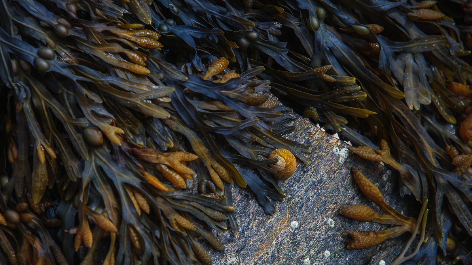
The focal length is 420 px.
Question: I'm trying to figure out if the rust-colored seaweed clump at [374, 216] or pixel [18, 53] is closer to the camera. Which?
Answer: pixel [18, 53]

Question: How far does the camera sit from pixel [14, 264]? Round it. Say it as you would aloud.
Answer: nineteen centimetres

Question: Could you estimate how far pixel [24, 49] is from the camera? Round it. Say it as you would aloud.
Answer: nineteen centimetres

Question: For this image, determine the depth of pixel [40, 15]. Round it. Say it as you would aloud.
Answer: twenty centimetres

Question: Please determine how far apart pixel [24, 49] and the rust-colored seaweed clump at [374, 216] are. Round it. Say it as you would aloud.
Answer: twenty centimetres

Question: Kindly provide the distance between pixel [14, 264] and pixel [18, 53]. Round it. Say it as you would aloud.
Answer: ten centimetres

